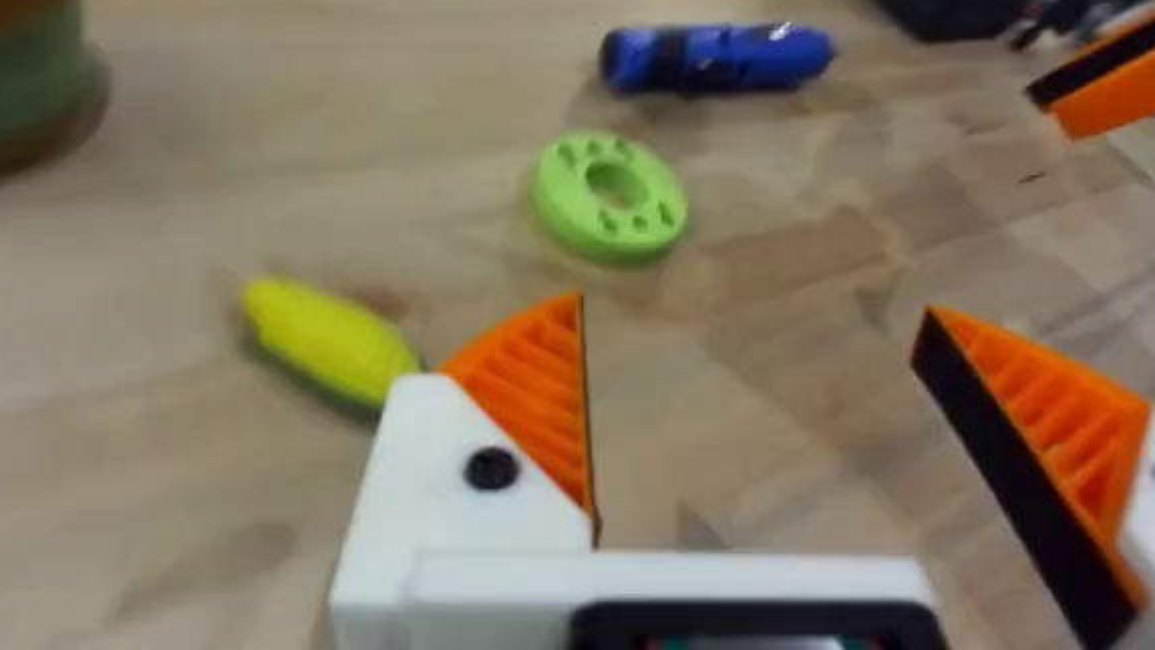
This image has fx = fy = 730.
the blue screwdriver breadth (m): 0.049
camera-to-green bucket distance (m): 0.260
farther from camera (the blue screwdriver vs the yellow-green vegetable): blue screwdriver
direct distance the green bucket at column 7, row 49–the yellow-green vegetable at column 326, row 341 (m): 0.151
